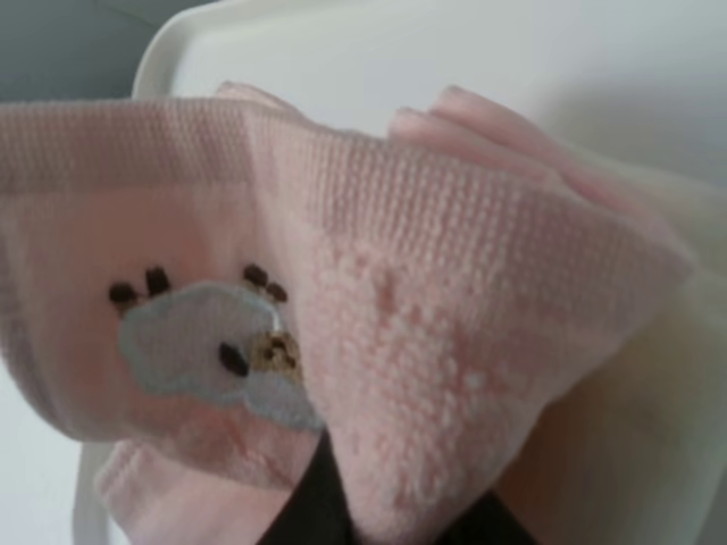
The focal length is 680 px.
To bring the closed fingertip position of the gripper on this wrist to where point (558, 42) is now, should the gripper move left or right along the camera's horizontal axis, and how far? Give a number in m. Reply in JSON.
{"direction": "right", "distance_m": 0.055}

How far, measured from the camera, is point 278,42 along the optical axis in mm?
293

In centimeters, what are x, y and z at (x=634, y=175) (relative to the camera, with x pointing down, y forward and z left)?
(-2.7, 18.3, -7.2)

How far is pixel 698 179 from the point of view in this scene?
180 mm

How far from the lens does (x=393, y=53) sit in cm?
25.1

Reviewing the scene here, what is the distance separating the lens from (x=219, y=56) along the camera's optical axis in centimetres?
31.9

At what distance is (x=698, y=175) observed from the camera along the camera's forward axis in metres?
0.179

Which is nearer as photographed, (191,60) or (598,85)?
(598,85)

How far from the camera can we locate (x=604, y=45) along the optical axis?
7.85 inches

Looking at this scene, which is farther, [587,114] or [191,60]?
[191,60]

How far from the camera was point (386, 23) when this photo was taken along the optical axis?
254 mm

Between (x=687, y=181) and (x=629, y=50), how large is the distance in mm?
42

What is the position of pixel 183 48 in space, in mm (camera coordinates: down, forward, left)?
(-113, 340, 88)

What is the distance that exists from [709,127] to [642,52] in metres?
0.030

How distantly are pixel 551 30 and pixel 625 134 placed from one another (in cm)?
4.3

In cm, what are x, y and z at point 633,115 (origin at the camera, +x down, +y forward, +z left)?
(-4.5, 19.2, -7.5)

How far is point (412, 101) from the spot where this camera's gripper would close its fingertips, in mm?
155

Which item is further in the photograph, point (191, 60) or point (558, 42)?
point (191, 60)

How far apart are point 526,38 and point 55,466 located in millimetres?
324

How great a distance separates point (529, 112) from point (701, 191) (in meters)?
0.058

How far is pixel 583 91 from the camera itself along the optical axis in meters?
0.202

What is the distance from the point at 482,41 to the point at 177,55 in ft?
0.584

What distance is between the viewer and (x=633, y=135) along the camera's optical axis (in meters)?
0.191

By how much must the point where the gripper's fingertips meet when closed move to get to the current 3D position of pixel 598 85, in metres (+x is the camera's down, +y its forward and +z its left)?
(-0.086, 0.080, -0.063)
